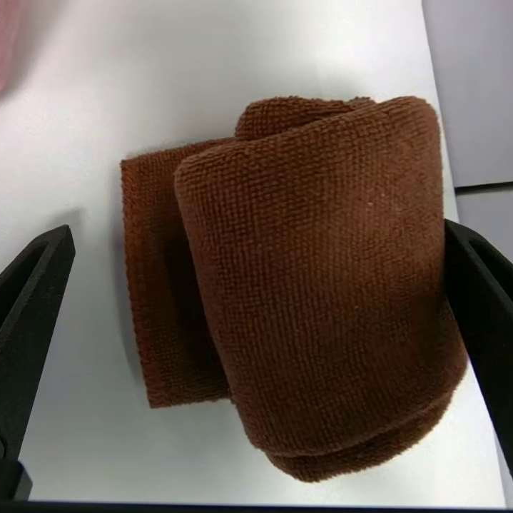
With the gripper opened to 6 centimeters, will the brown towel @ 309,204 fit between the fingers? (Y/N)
N.
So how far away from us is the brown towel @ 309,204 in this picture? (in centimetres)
9.9 centimeters.
